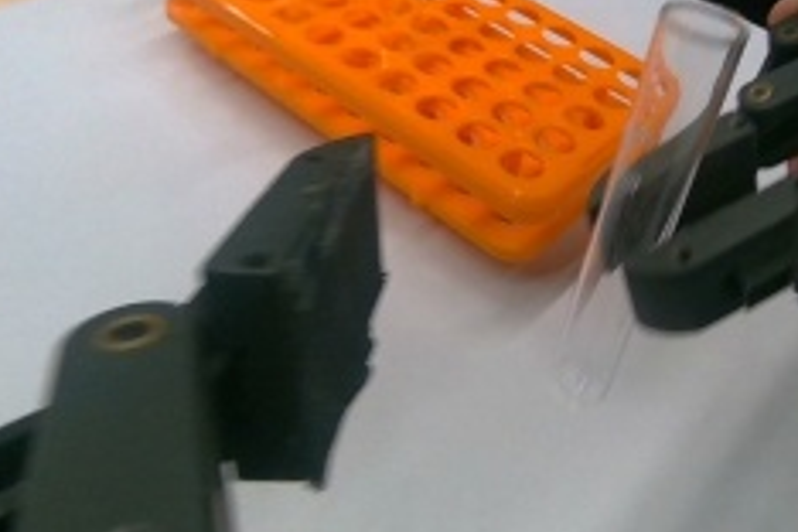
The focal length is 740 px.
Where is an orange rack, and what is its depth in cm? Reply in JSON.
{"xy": [485, 86], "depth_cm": 32.2}
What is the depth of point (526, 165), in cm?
29.3
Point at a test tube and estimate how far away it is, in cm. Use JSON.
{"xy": [697, 39], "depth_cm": 11.9}
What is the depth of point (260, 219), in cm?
8.3
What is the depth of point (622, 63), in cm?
35.3
